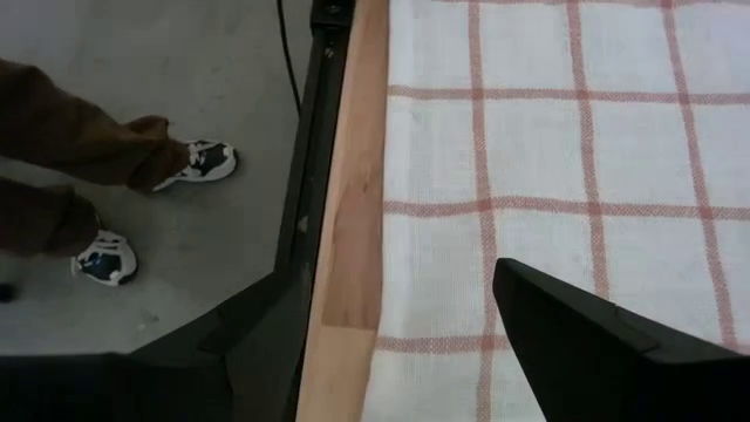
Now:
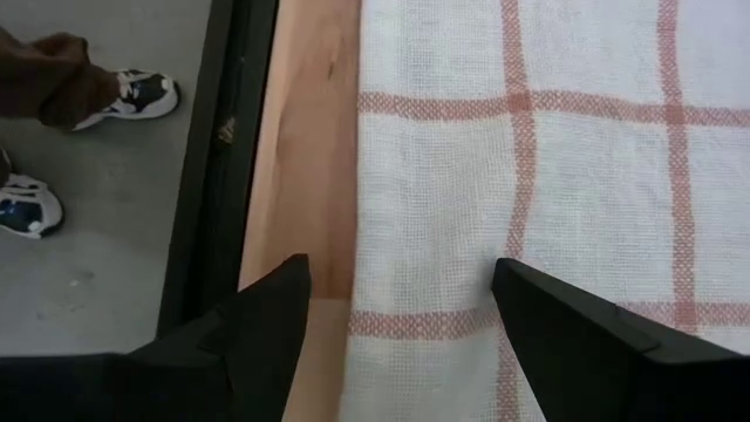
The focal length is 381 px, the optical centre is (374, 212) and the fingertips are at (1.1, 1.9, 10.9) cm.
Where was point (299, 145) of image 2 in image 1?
[347, 235]
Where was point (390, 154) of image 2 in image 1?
[403, 240]
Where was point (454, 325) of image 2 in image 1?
[444, 346]
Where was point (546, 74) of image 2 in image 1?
[503, 185]
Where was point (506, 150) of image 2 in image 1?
[476, 235]
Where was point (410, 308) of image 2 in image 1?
[416, 335]
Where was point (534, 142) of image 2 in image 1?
[494, 230]
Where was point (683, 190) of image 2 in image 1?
[601, 260]
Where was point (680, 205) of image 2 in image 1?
[598, 270]
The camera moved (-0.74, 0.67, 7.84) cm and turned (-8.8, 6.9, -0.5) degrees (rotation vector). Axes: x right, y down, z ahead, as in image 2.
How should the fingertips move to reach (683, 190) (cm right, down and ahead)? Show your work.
In image 1: (601, 260)
Lens distortion: small
Without the rotation = (601, 260) rotated by (8.8, -6.9, 0.5) degrees = (541, 202)
Disparity in x = 541 - 683 = -142 px
Pixels from centre = 541 - 374 = 167 px
Depth = (focal length * move right - pixels from centre * move ahead) / disparity = (381 * (-0.74) - 167 * 7.84) / (-142) = (-281.94 - 1309.28) / (-142) = -1591.22 / (-142) = 11.2 cm
Right of the camera = (x - centre x) * depth / focal length = (683 - 374) * 11.2 / 381 = 9.1 cm
Down from the camera = (y - centre y) * depth / focal length = (190 - 212) * 11.2 / 381 = -0.6 cm
Offset = (right, down, depth) - fingertips = (9.1, -0.6, 11.2) - (1.1, 1.9, 10.9) = (8.0, -2.5, 0.3) cm
Is that point where the fingertips would close? no
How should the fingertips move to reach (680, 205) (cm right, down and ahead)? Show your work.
In image 1: (598, 270)
Lens distortion: small
Without the rotation = (598, 270) rotated by (8.8, -6.9, 0.5) degrees = (538, 211)
Disparity in x = 538 - 680 = -142 px
Pixels from centre = 538 - 374 = 164 px
Depth = (focal length * move right - pixels from centre * move ahead) / disparity = (381 * (-0.74) - 164 * 7.84) / (-142) = (-281.94 - 1285.76) / (-142) = -1567.7 / (-142) = 11.0 cm
Right of the camera = (x - centre x) * depth / focal length = (680 - 374) * 11.0 / 381 = 8.8 cm
Down from the camera = (y - centre y) * depth / focal length = (205 - 212) * 11.0 / 381 = -0.2 cm
Offset = (right, down, depth) - fingertips = (8.8, -0.2, 11.0) - (1.1, 1.9, 10.9) = (7.7, -2.1, 0.1) cm
Is that point where the fingertips would close? no
